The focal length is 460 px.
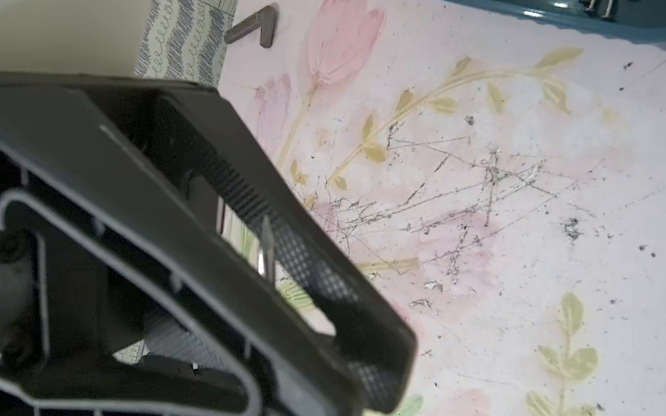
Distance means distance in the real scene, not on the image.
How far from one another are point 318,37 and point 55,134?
494 millimetres

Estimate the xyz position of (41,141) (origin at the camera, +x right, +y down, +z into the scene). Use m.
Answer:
(-0.050, -0.011, 0.073)

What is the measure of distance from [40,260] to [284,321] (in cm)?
5.3

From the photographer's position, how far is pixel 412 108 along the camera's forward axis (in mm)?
435

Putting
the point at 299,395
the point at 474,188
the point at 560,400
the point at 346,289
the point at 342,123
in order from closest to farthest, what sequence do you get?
the point at 299,395, the point at 346,289, the point at 560,400, the point at 474,188, the point at 342,123

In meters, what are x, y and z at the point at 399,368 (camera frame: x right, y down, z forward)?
(0.011, 0.027, 0.086)

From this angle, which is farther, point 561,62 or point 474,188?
point 474,188

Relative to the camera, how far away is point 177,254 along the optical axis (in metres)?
0.069

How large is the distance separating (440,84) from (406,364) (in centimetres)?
36.3

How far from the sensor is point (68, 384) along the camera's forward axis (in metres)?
0.086

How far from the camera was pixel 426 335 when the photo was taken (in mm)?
399

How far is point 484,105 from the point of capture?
1.268ft

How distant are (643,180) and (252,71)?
46.7cm

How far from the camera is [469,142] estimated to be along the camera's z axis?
39.2 centimetres

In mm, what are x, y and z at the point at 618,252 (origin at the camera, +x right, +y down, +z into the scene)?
(172, 26, 314)

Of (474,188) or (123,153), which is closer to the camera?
(123,153)

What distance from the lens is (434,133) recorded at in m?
0.416

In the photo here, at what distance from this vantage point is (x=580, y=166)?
335 millimetres

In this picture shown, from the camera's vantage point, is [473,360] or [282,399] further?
[473,360]

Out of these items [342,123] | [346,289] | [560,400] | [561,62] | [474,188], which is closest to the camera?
[346,289]

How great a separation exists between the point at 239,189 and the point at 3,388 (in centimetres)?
6.2

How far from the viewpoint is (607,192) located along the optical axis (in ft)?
1.058

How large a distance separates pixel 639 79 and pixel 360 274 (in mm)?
302
